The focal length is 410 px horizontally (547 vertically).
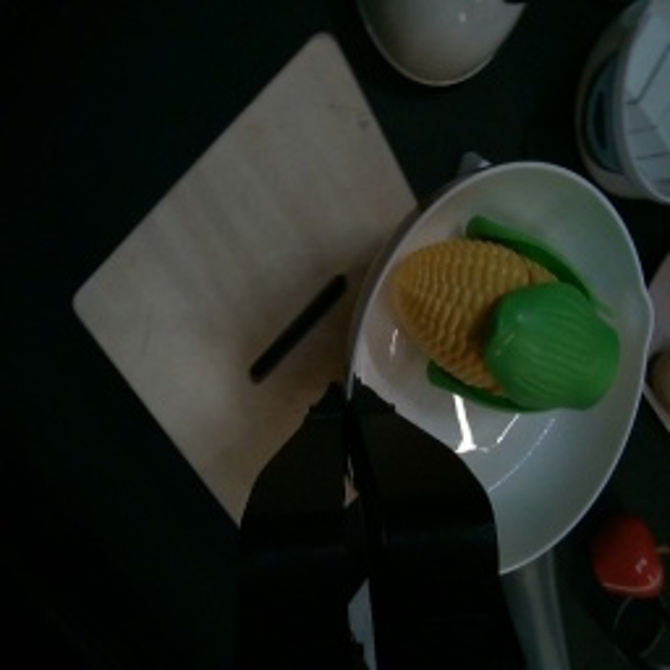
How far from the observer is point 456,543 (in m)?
0.073

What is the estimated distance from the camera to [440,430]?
180mm

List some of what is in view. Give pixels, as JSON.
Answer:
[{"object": "drawer", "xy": [249, 268]}, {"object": "green rounded vegetable", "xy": [553, 349]}, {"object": "pan", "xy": [537, 328]}]

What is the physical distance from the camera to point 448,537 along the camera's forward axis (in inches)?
2.87
